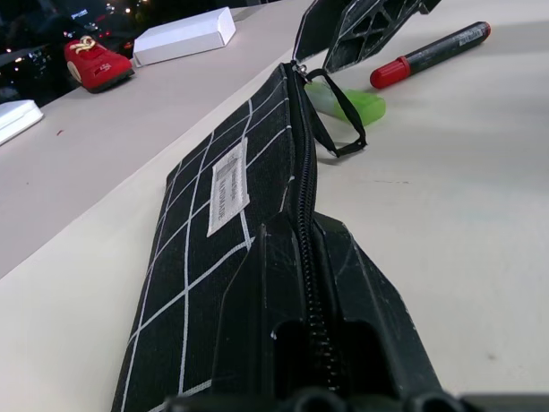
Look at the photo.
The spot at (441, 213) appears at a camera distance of 19.8 centimetres.
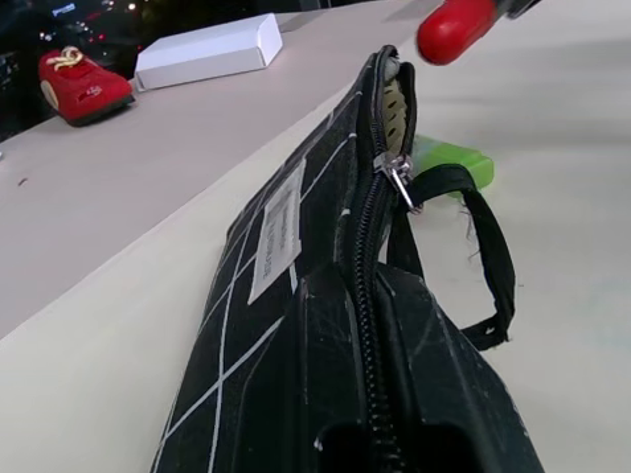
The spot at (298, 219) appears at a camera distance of 13.5 centimetres.
